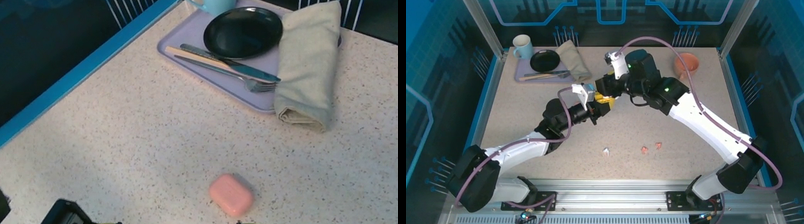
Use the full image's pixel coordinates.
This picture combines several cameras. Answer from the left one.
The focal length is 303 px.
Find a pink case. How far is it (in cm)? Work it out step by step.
Location: (231, 195)
Endpoints: (215, 181), (247, 210)
Size in pixels = sqrt((247 - 215)^2 + (210 - 181)^2) = 43 px
True size: about 5.7 cm
Distance = focal length * true size / size in pixels = 303 * 5.7 / 43 = 40.2 cm
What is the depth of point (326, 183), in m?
0.41
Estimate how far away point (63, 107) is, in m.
0.63
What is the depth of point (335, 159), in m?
0.42
